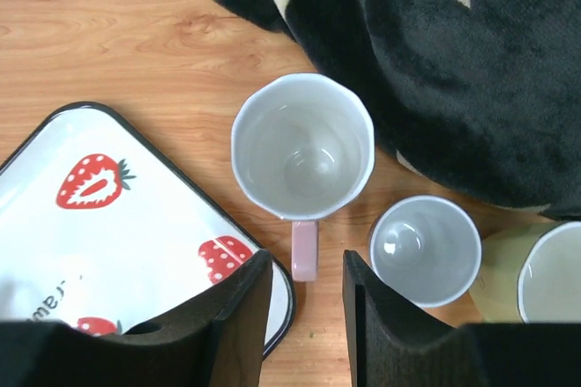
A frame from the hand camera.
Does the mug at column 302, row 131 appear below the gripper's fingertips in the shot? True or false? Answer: False.
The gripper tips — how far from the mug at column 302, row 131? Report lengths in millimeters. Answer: 158 millimeters.
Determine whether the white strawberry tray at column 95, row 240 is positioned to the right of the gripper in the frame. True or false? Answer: False.
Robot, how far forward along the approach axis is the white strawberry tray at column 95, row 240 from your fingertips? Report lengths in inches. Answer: 4.1 inches.
